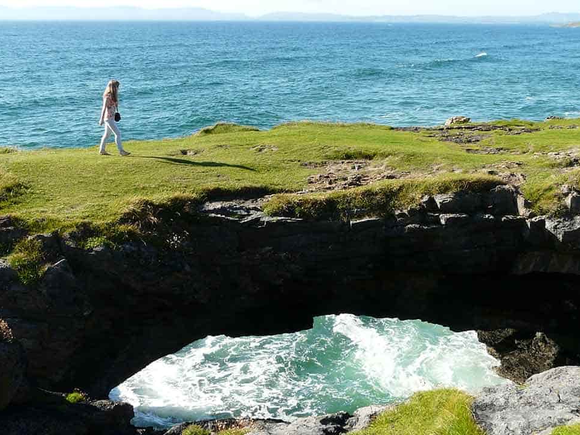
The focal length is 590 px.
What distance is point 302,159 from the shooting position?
2714 centimetres

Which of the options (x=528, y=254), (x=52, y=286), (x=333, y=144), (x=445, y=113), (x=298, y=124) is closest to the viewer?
(x=52, y=286)

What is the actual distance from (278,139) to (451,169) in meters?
10.3

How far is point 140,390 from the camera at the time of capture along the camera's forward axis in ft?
77.0

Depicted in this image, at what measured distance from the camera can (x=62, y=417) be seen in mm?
15750

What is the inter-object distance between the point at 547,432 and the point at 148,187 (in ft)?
53.6

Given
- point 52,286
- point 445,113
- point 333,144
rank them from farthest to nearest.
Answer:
point 445,113
point 333,144
point 52,286

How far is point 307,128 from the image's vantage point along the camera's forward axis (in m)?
36.0

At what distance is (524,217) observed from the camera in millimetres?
21229

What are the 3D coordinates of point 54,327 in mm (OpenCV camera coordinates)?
(-7106, 3318, 18086)

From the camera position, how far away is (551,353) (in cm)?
2164

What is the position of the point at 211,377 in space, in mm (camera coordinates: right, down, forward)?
(-3170, 6526, 24018)

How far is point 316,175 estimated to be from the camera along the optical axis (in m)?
24.8

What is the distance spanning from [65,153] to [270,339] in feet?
43.2

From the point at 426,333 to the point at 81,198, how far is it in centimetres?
1557

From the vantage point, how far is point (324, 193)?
22306 mm

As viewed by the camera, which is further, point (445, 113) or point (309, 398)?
point (445, 113)

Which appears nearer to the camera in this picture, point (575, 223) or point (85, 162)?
point (575, 223)

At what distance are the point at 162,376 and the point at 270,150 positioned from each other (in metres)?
11.7

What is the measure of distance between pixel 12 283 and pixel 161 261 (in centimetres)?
435

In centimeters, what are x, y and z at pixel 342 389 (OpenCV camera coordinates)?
(211, 684, 2324)

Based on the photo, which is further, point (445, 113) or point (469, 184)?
point (445, 113)

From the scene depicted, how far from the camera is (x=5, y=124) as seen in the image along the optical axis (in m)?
68.8
